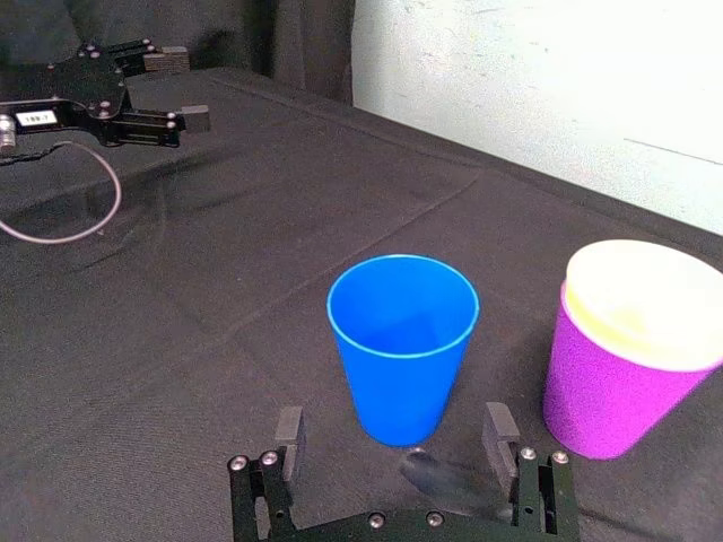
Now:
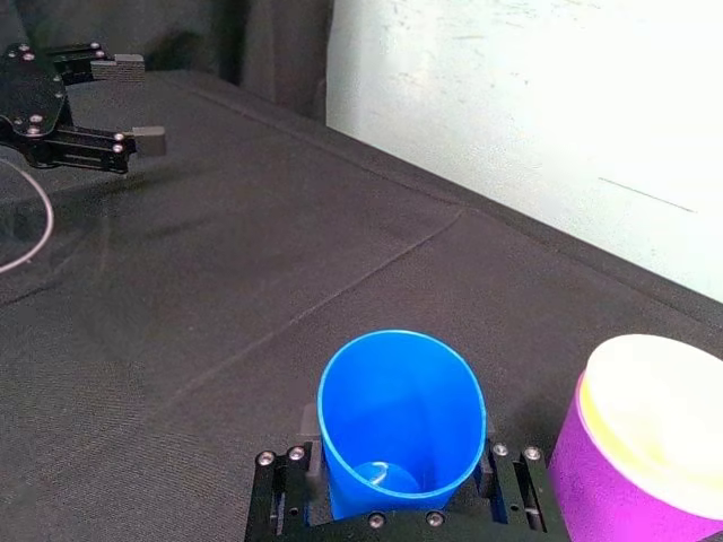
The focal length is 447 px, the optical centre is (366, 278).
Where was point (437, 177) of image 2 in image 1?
[458, 145]
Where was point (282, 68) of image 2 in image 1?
[310, 57]
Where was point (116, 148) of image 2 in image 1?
[170, 124]
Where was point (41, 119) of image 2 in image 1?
[109, 104]
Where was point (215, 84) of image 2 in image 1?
[248, 76]
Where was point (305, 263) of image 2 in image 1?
[336, 223]
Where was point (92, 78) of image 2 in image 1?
[145, 70]
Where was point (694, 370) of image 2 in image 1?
[666, 264]
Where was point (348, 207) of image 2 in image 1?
[374, 175]
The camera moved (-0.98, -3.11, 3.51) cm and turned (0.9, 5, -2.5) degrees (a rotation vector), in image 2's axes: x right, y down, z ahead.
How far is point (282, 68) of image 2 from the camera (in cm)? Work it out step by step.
Match in image 1: (310, 57)
Lens distortion: small
Without the rotation = (310, 57) rotated by (-0.9, -5, 2.5) degrees = (280, 60)
Shift in y = 60 − 68 = -8 px, too small to triangulate
Depth by eye ≈ 77.4 cm
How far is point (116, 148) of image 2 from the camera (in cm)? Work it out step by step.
Match in image 1: (170, 124)
Lens distortion: small
Without the rotation = (170, 124) rotated by (-0.9, -5, 2.5) degrees = (130, 116)
Shift in y = 116 − 148 = -32 px
Pixels from centre = 116 − 278 = -162 px
Depth = (focal length × move down − pixels from centre × move ahead) ÷ shift = (447 × (-3.11) − (-162) × 3.51) ÷ (-32) = (-1390.17 − (-568.62)) ÷ (-32) = -821.55 ÷ (-32) = 25.7 cm
